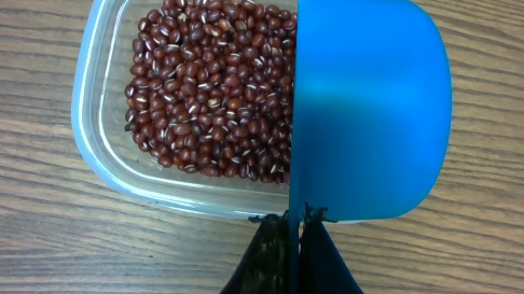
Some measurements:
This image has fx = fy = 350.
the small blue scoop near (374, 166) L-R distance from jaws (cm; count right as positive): 2.1
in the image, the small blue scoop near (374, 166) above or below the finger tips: above
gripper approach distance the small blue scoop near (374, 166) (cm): 1.1
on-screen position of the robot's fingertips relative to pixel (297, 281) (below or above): above
